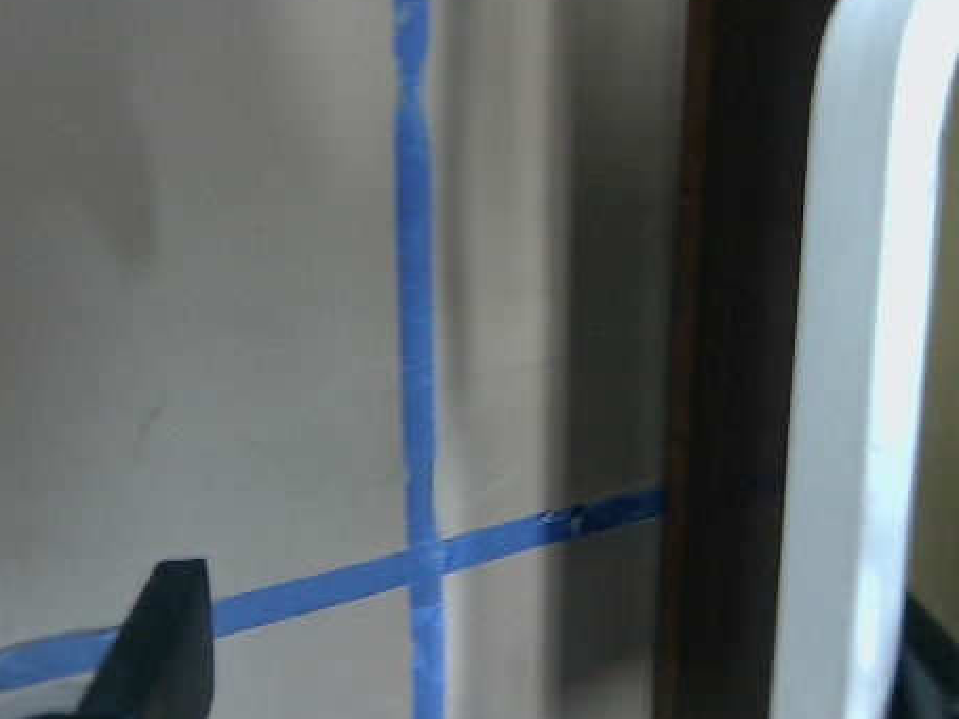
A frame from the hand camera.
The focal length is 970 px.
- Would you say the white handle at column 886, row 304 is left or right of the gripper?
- right
